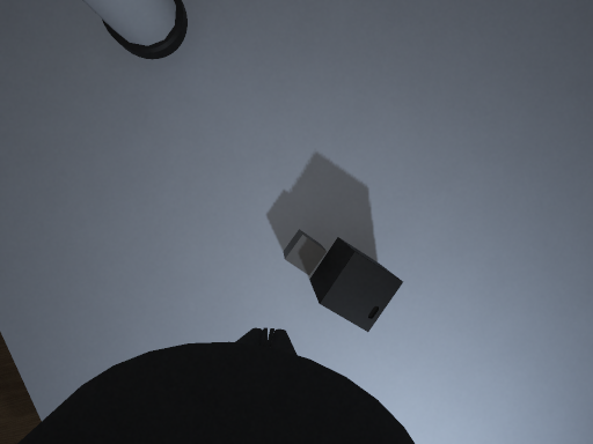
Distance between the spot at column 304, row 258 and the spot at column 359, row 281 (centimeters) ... 7 cm
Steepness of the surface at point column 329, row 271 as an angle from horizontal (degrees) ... 90 deg
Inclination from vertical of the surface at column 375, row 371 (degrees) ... 90 deg
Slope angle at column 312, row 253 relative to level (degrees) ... 0 deg
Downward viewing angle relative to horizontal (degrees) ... 80 deg
